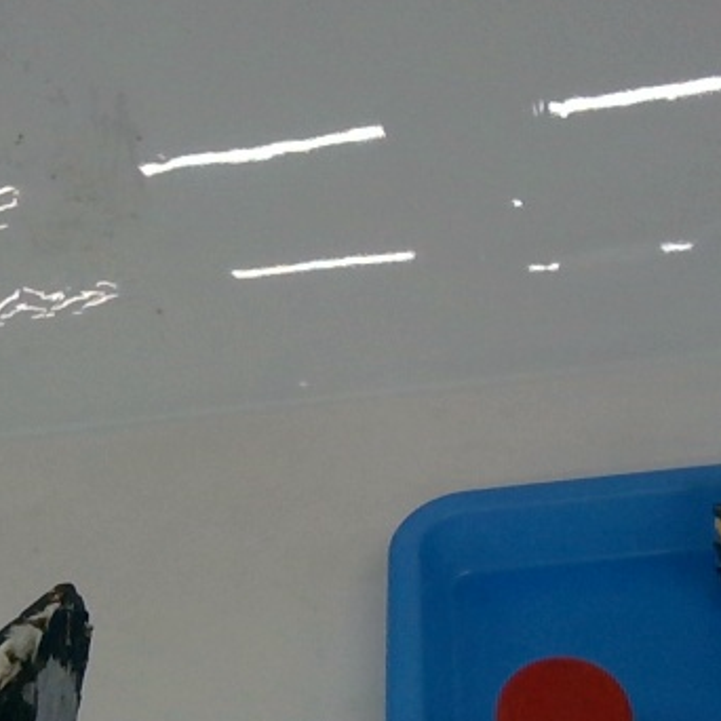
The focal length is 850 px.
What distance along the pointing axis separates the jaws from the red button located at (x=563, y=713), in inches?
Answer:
Approx. 3.4 in
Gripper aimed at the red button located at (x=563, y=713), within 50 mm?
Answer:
No
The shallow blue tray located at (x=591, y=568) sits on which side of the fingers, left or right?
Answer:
Right
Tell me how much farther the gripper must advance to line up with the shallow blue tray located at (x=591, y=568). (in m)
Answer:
Approx. 0.213 m
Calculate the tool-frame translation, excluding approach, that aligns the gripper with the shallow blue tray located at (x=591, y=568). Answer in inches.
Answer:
Right: 3.6 in, down: 7.1 in
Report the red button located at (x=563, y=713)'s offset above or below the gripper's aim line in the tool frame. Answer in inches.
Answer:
Down: 4.9 in
